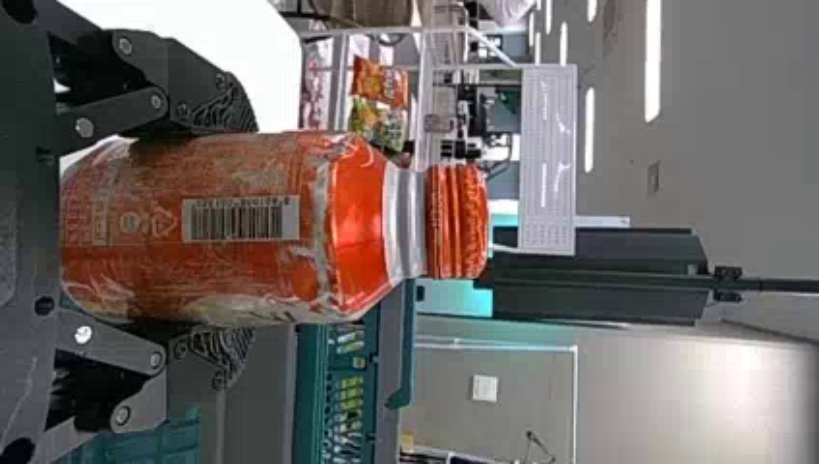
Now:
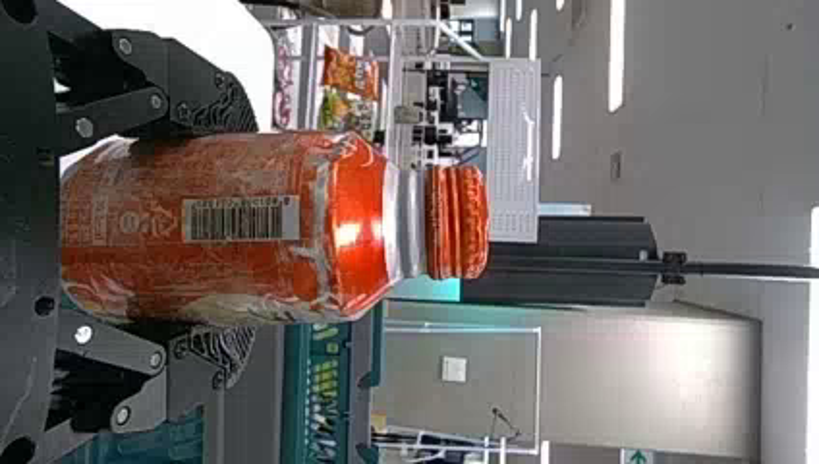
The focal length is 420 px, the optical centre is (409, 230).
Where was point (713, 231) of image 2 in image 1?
[766, 245]
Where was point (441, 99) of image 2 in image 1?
[470, 114]
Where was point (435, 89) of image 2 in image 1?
[464, 104]
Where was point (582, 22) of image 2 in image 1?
[615, 32]
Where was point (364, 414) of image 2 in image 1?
[391, 436]
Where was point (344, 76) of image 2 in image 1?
[374, 85]
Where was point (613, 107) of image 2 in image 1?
[649, 117]
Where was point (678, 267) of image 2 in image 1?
[733, 283]
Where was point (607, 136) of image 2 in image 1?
[644, 147]
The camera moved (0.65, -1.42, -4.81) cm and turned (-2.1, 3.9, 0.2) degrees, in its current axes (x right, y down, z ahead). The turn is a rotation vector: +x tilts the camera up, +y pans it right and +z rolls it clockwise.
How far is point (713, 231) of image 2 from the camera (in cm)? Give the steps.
In image 1: (766, 245)
Lens distortion: small
With the camera's turn undone = (766, 245) rotated by (2.1, -3.9, -0.2) degrees = (719, 228)
Parallax in x = 719 - 713 = 6 px, too small to triangulate
Depth ≈ 255.2 cm
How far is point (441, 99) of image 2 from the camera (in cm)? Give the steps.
In image 1: (470, 114)
Lens distortion: small
With the camera's turn undone = (470, 114) rotated by (2.1, -3.9, -0.2) degrees = (441, 98)
Parallax in y = 98 - 99 = -1 px, too small to triangulate
Depth ≈ 856.7 cm
